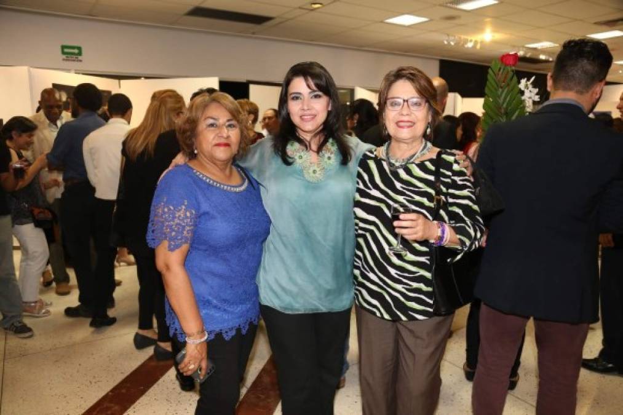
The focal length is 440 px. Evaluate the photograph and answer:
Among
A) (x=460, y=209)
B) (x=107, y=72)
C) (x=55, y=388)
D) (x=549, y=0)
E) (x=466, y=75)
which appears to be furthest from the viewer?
(x=466, y=75)

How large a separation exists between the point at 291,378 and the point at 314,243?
1.88ft

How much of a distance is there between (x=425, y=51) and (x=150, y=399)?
1089 centimetres

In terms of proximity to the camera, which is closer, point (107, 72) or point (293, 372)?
point (293, 372)

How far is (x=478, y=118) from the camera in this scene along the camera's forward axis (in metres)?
4.04

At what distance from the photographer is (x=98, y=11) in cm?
752

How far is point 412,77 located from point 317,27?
779 centimetres

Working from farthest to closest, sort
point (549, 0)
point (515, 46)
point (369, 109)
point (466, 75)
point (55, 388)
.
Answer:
point (466, 75), point (515, 46), point (549, 0), point (369, 109), point (55, 388)

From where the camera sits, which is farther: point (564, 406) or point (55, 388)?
point (55, 388)

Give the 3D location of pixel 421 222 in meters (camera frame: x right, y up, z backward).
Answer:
(0.37, -0.05, -1.49)

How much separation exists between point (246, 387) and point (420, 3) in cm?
658

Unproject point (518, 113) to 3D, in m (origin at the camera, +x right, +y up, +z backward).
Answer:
(1.13, 0.51, -2.40)

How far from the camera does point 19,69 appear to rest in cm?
628

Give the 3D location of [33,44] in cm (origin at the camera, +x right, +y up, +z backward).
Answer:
(-478, 280, -755)

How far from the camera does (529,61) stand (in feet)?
40.9

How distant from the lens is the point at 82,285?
388 cm

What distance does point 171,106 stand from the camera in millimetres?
2805

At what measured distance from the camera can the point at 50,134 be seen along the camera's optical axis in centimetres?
449

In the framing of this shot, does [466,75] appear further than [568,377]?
Yes

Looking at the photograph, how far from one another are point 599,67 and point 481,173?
630 millimetres

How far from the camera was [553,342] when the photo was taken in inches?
72.5

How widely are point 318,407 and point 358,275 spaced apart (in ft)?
1.96

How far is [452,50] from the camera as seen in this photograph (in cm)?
1119
